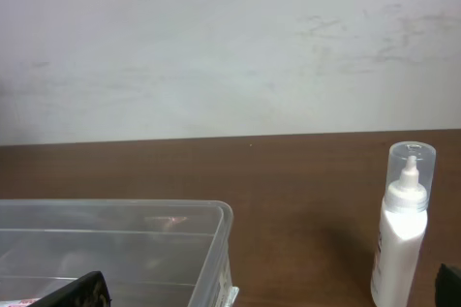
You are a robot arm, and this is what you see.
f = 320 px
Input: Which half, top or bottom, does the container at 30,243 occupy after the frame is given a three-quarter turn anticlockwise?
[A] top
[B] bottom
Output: [A] top
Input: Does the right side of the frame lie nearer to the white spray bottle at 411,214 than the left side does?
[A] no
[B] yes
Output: [B] yes
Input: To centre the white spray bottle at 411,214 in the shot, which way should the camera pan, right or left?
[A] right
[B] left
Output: [A] right
